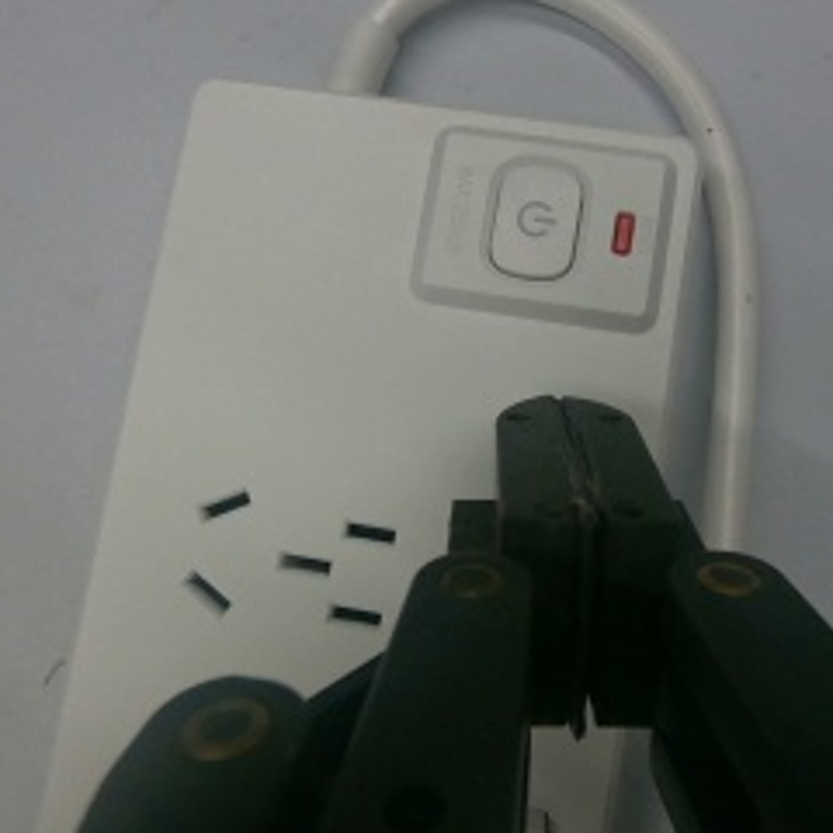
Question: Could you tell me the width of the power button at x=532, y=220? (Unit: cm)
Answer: 1.4 centimeters.

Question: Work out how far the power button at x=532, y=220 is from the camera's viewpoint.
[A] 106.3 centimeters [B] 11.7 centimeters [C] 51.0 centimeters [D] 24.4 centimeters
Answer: B

